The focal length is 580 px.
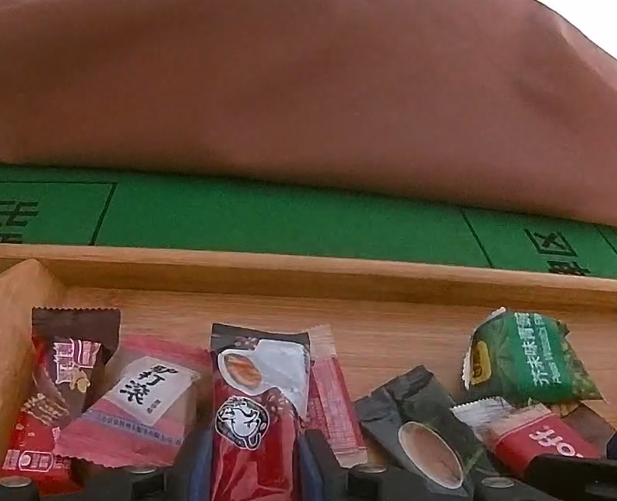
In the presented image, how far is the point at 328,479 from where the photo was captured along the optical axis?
107 millimetres

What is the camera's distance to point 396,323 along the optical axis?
26.9 centimetres

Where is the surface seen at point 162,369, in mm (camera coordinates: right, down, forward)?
(-51, 41, 196)

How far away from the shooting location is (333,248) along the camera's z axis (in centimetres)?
33.9

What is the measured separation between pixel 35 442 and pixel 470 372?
16.8cm

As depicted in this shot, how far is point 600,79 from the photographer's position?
45.6 cm

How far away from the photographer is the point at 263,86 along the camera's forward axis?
392 mm

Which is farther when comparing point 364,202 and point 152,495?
point 364,202

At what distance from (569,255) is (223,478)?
1.013 ft

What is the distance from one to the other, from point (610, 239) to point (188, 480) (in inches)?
15.62

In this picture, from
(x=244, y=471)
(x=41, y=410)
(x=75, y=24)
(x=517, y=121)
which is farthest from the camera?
(x=517, y=121)

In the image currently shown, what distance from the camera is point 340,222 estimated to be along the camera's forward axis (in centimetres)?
36.4

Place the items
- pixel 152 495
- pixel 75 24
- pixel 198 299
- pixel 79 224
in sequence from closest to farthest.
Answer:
pixel 152 495 → pixel 198 299 → pixel 79 224 → pixel 75 24

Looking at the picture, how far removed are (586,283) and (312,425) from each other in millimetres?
184

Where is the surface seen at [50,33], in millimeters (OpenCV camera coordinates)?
(-172, -153, 351)

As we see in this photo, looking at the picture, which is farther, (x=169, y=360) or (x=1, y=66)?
(x=1, y=66)

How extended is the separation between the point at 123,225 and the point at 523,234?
26.5cm

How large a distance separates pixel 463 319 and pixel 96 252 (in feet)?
0.587

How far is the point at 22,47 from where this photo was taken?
1.141 feet

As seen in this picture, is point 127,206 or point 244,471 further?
point 127,206

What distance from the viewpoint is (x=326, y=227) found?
1.173 feet

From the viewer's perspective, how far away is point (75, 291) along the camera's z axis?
25.7cm

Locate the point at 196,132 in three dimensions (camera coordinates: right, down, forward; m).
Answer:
(-0.074, -0.079, 0.379)
